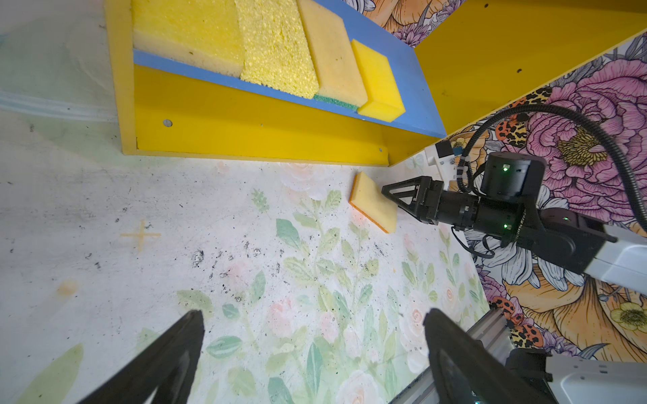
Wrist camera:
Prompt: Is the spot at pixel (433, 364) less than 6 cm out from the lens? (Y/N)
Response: N

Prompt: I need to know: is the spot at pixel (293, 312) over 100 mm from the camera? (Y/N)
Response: Y

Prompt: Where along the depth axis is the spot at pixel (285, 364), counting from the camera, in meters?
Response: 0.28 m

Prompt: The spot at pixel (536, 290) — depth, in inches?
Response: 25 in

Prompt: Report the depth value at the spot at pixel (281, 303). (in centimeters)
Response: 30 cm

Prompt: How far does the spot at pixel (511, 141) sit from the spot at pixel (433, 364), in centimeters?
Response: 82 cm

